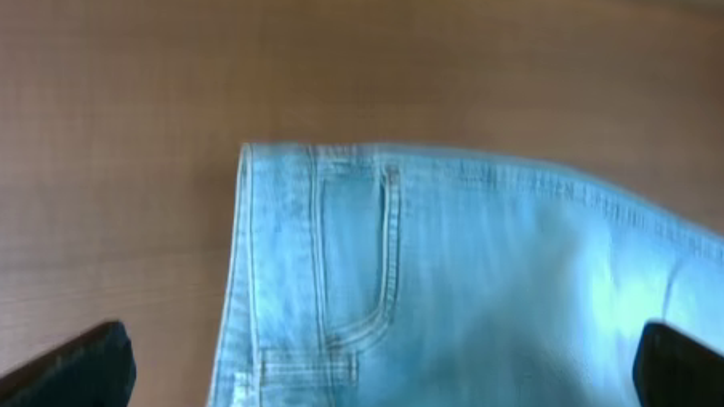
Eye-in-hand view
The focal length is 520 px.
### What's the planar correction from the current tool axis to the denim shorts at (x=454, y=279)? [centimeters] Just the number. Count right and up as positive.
(+4.3, -14.3)

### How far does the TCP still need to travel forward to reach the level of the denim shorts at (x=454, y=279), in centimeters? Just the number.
19.8

